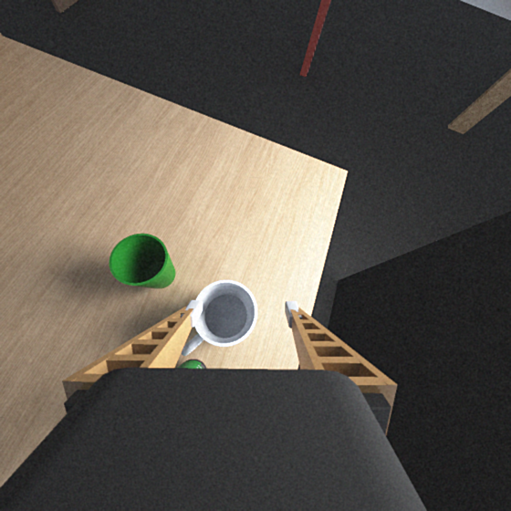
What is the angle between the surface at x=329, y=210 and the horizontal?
Around 0°.

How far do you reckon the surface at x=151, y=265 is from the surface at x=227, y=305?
Around 151 millimeters.

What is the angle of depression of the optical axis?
Around 70°.

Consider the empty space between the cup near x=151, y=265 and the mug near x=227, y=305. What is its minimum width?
Around 61 millimeters.

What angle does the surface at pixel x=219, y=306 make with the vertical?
Around 90°.

